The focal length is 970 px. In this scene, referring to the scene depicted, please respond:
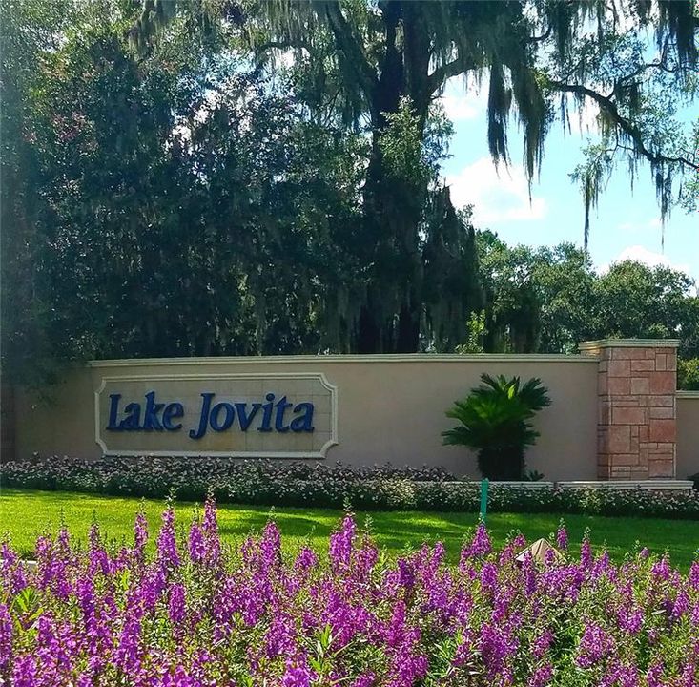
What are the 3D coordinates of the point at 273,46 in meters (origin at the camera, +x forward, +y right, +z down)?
(20.00, -1.58, -6.14)

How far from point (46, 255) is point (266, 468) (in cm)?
621

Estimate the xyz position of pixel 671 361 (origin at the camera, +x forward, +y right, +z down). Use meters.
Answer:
(15.61, 5.20, 0.28)

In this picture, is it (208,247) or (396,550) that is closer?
(396,550)

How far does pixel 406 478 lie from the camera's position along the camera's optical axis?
49.0 ft

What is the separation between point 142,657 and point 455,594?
2024 millimetres

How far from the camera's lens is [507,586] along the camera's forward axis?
5582 mm

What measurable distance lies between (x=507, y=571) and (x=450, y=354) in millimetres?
10416

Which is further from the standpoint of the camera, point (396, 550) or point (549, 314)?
point (549, 314)

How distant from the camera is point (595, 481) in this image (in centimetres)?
1548

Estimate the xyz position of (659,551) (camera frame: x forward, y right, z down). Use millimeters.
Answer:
(10141, 3247, 2183)

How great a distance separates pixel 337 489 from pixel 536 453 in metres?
4.08

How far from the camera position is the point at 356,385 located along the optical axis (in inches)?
634

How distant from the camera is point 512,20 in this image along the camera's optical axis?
18219 millimetres

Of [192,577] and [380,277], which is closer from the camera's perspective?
[192,577]

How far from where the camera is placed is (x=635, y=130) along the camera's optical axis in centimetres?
1988

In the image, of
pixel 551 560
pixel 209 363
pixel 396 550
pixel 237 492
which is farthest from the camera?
pixel 209 363

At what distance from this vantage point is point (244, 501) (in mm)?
13625

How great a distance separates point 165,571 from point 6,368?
12.9 m

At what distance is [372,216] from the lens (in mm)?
18797

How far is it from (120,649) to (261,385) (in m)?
12.6

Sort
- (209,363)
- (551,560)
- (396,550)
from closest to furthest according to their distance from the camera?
(551,560)
(396,550)
(209,363)

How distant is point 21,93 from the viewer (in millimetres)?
17797
